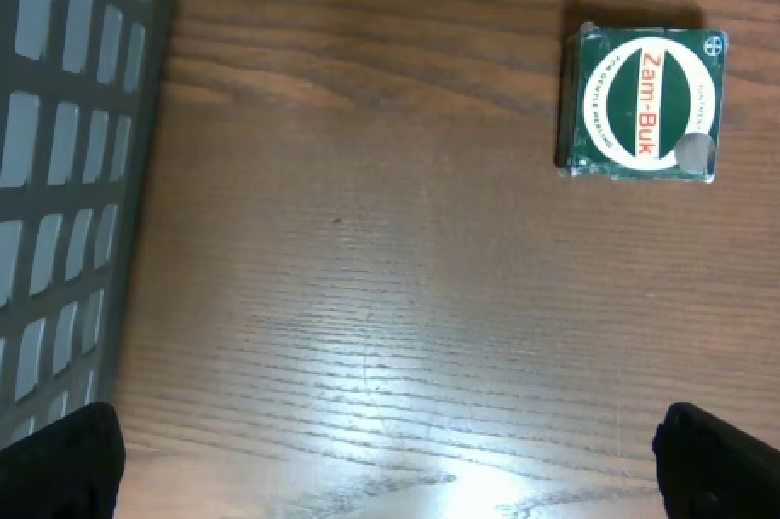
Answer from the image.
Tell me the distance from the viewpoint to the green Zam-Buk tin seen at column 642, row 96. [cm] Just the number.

23

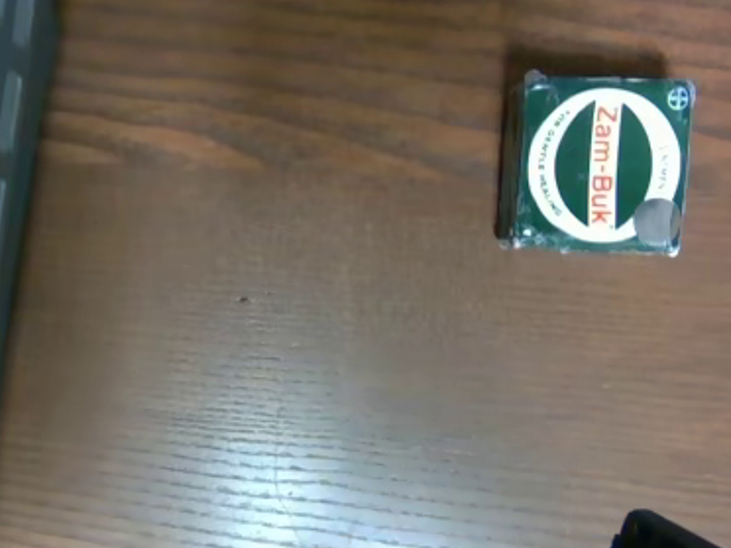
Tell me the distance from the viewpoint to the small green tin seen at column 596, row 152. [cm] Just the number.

23

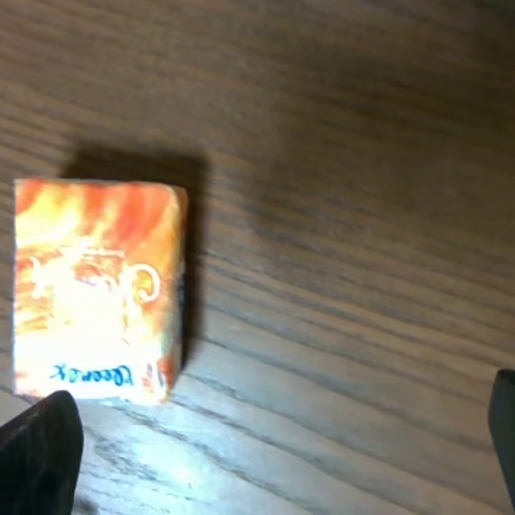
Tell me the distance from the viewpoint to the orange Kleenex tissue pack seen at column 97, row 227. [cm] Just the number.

15

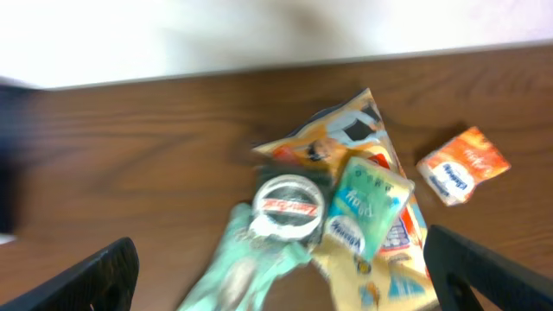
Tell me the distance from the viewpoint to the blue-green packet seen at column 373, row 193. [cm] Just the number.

21

